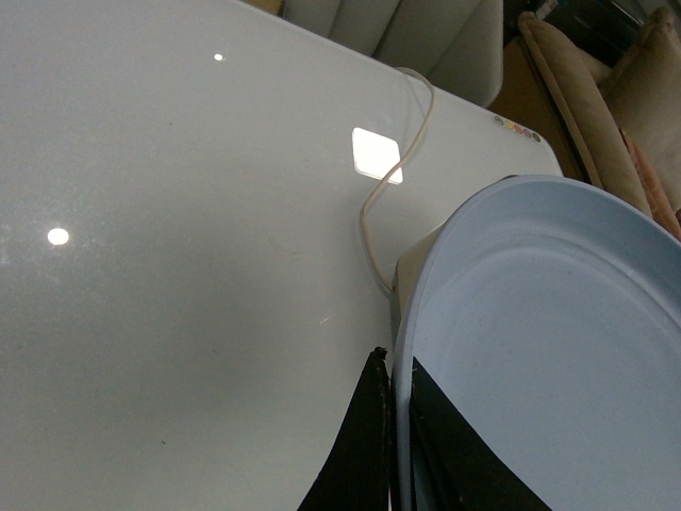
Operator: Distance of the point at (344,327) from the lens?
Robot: 44.0cm.
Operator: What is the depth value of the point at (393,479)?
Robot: 8.2cm.
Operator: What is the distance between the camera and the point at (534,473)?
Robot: 12.2cm.
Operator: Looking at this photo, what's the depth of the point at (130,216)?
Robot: 38.4cm.
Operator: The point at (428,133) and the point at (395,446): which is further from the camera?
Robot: The point at (428,133).
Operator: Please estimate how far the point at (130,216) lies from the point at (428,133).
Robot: 48.3cm.
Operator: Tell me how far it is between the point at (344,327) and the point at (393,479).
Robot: 35.9cm.
